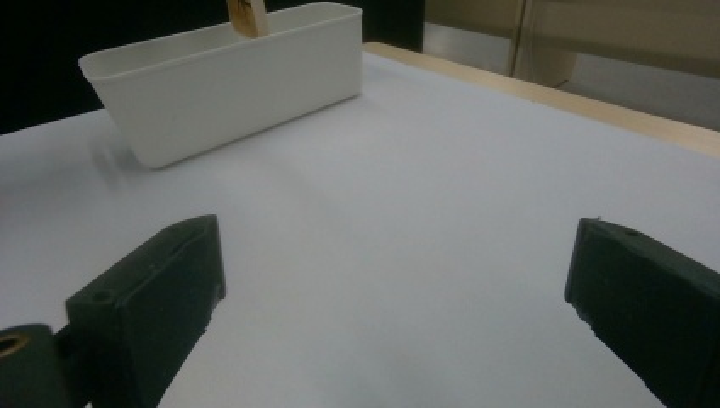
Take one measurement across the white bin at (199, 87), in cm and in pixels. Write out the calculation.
True size ~ 25.6 cm
Edge pixels: (110, 113), (360, 57)
Size in pixels = sqrt((360 - 110)**2 + (113 - 57)**2) = 256 px
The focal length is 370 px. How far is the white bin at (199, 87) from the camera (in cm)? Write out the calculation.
Depth = focal length * true size / size in pixels = 370 * 25.6 / 256 = 37.0 cm
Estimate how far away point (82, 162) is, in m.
0.380
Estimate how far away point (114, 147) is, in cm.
40.1
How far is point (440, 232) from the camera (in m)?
0.264
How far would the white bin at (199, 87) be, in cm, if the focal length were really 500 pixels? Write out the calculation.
Depth = focal length * true size / size in pixels = 500 * 25.6 / 256 = 50.0 cm
